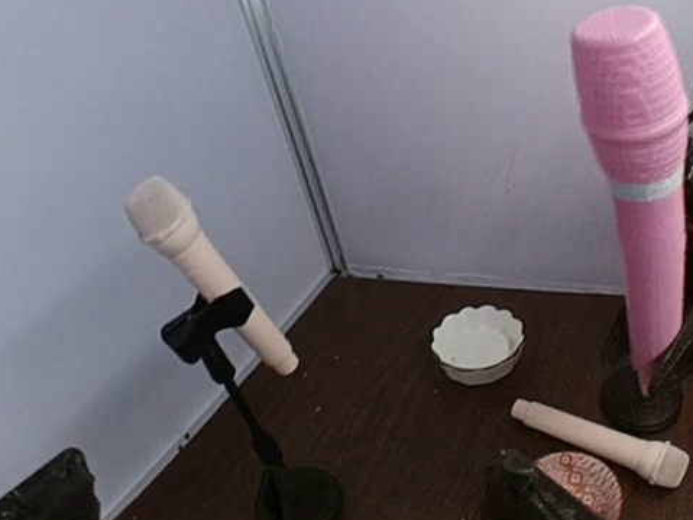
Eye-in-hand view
Query: Say someone nudges the pink microphone at x=627, y=68 straight toward the middle of the picture. Would it slide right or left?
Result: left
Query: As the camera sees it, are both 'the gripper isn't left of the cream microphone at x=161, y=213' and 'the cream microphone at x=161, y=213 isn't right of the gripper' true?
Result: yes
Query: If the image were rotated 90 degrees clockwise, would the cream microphone at x=161, y=213 be below or above the pink microphone at x=627, y=68?
Result: above
Query: If you pan a magnifier downward starting at the photo's top edge, which of the pink microphone at x=627, y=68 or the cream microphone at x=161, y=213 does it pass over first?
Result: the pink microphone
